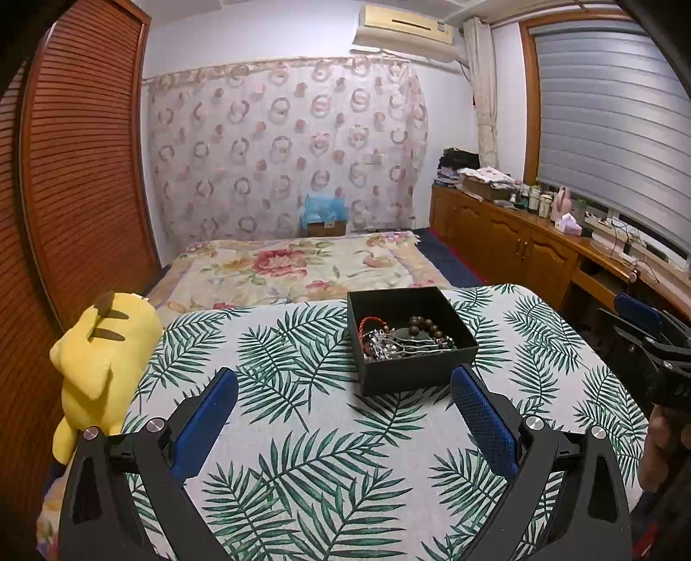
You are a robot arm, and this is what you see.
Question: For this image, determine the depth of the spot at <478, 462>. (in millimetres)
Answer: It's about 192 mm away.

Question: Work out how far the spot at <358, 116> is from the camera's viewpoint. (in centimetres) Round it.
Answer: Maybe 177 cm.

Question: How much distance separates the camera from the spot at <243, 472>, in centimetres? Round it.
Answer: Estimated at 19 cm.

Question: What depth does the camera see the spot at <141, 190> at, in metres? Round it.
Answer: It's 0.92 m away.

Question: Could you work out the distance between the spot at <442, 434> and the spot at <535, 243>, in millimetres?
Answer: It's about 1442 mm.

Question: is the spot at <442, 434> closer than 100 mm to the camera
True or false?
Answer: False

